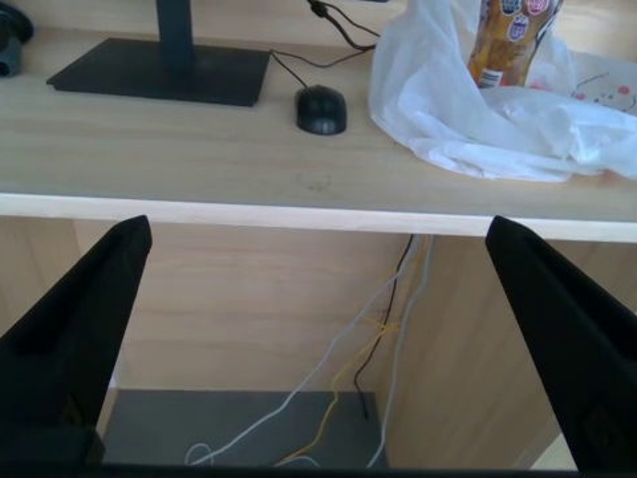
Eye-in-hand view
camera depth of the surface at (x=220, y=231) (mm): 840
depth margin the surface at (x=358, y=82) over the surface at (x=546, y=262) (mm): 426
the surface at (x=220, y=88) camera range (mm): 460
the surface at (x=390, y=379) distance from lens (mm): 1058
